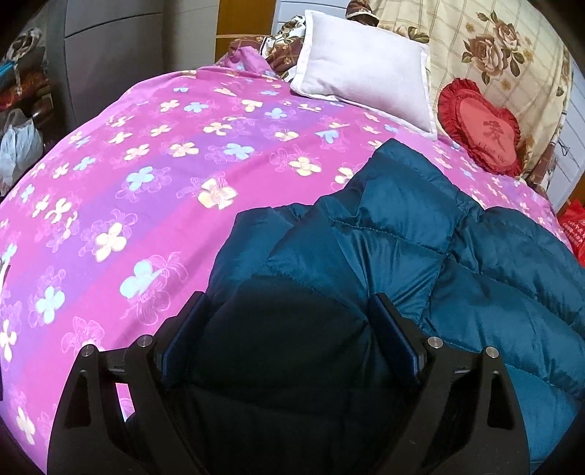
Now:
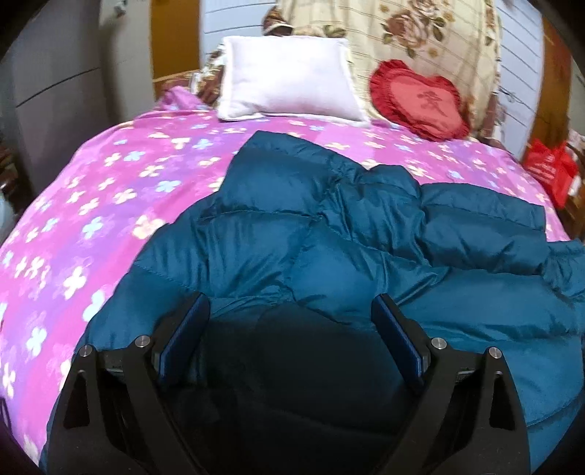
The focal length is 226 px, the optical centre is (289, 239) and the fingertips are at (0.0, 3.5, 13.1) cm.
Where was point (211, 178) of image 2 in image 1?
[292, 156]
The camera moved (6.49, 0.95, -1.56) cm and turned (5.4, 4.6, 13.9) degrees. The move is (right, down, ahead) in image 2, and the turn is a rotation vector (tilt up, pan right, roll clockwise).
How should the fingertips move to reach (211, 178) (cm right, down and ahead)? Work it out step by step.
In image 1: (292, 156)
Lens distortion: too large to triangulate
Depth by eye ≈ 28.1 cm
Right of the camera ≈ -10.4 cm
Down from the camera ≈ -8.1 cm
From the fingertips = (right, down, depth) - fingertips = (-10.4, -8.1, 28.1) - (0.0, 3.5, 13.1) = (-10.4, -11.6, 15.0) cm
Between the fingers? no
